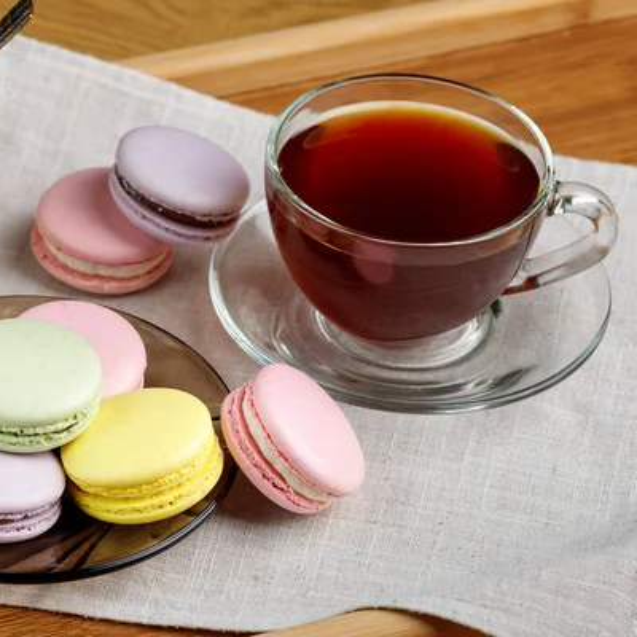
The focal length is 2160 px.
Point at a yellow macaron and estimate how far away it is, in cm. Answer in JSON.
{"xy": [144, 457], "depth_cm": 63.6}
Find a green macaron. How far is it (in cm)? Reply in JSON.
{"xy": [23, 384], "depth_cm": 64.2}
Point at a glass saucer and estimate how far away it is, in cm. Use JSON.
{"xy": [26, 561], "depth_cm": 63.1}
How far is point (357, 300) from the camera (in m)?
0.702
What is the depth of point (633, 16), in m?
0.900
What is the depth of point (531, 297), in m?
0.761
